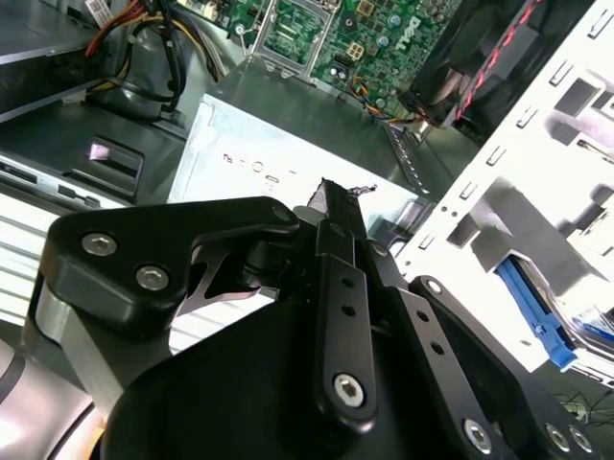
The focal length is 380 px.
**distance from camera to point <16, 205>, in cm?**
21.7 centimeters

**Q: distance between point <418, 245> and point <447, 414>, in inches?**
6.4 inches

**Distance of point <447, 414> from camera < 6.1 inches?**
Yes

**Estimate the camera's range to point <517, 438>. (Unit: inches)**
3.1 inches

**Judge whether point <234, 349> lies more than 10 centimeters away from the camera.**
No

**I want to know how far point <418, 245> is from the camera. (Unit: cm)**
22.0 centimeters

